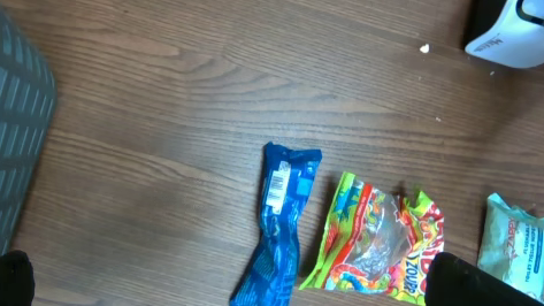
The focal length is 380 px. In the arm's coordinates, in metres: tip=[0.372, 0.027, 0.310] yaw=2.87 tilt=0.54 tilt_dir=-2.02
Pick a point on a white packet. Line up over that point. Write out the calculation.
White packet: pixel (518, 254)
Going straight down, the gripper lands at: (192, 192)
Gap right in the picture ≈ 0.344 m
Gap up in the picture ≈ -0.062 m
Picture right, in the arm's axes = (cos(yaw), sin(yaw)) = (cos(2.87), sin(2.87)) = (-0.963, 0.268)
Picture up, in the arm's axes = (-sin(yaw), cos(yaw)) = (-0.268, -0.963)
Move = gap right · picture right + gap up · picture up = 0.344 · (-0.963, 0.268) + (-0.062) · (-0.268, -0.963) = (-0.315, 0.152) m
New position = tip + move = (0.372, 0.027) + (-0.315, 0.152) = (0.057, 0.179) m
Length of the move = √((-0.315)² + 0.152²) = 0.350 m
Lined up before the move (within 0.02 m)? 0.350 ≥ 0.02, so no
